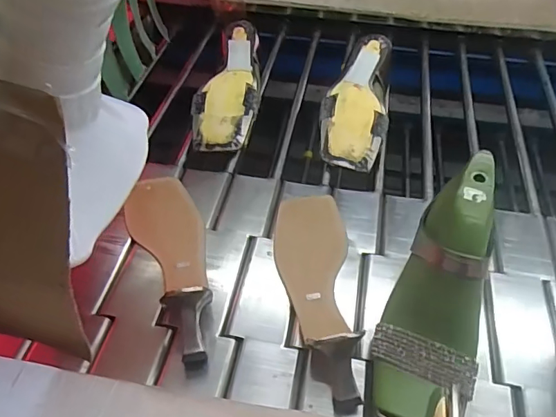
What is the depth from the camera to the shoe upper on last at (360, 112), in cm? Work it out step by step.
Edges: (368, 34), (362, 172)
Real span parallel to the image plane ≈ 19.1 cm
Span in pixels = √((368 - 362)² + (172 - 34)²) = 138 px
Focal length ≈ 490 px
Distance from the camera = focal length × real span / span in pixels = 490 × 19.1 / 138 = 67.8 cm
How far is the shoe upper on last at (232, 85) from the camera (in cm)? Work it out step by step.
Edges: (231, 22), (231, 151)
Real span parallel to the image plane ≈ 18.3 cm
Span in pixels = 151 - 22 = 129 px
Distance from the camera = focal length × real span / span in pixels = 490 × 18.3 / 129 = 69.5 cm
